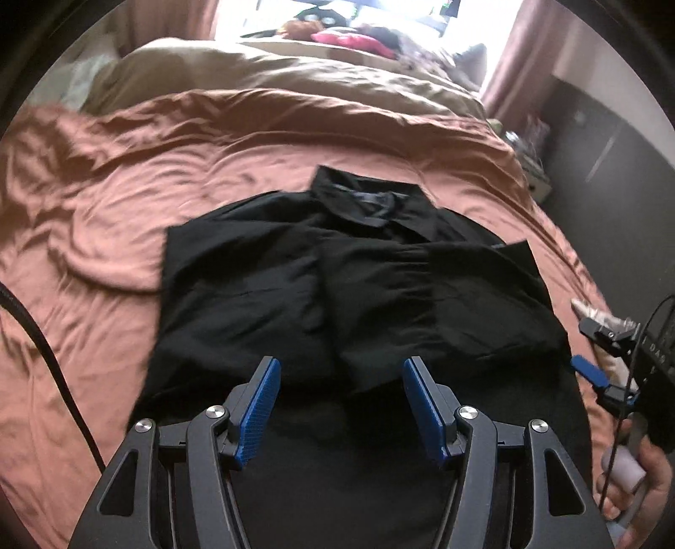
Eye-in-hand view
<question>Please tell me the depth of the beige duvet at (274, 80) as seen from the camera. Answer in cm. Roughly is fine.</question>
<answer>54</answer>
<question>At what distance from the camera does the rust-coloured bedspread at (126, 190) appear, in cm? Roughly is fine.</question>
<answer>29</answer>
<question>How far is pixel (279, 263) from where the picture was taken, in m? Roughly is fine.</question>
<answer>0.24</answer>
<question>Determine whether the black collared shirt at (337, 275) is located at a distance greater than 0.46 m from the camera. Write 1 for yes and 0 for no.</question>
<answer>0</answer>
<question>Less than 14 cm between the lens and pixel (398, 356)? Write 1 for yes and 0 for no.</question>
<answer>0</answer>
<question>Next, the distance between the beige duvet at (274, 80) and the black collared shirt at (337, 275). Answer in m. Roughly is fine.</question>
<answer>0.69</answer>
